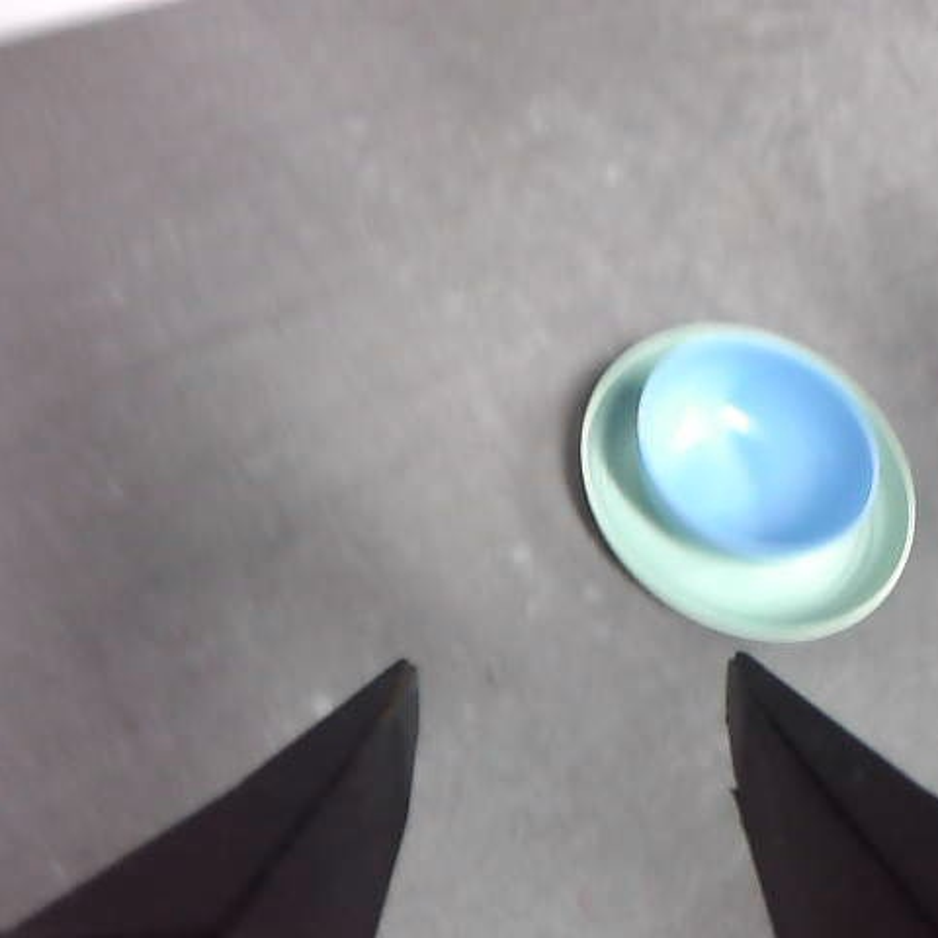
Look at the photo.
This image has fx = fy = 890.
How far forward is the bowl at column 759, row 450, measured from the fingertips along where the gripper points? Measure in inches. 15.7 in.
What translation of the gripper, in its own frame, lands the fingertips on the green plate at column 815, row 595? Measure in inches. Right 5.3 in, then down 6.7 in, then forward 13.4 in.
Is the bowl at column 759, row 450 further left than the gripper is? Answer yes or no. No.
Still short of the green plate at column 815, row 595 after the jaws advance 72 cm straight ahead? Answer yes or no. No.
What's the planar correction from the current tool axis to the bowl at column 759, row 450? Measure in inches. Right 4.3 in, then down 4.1 in.
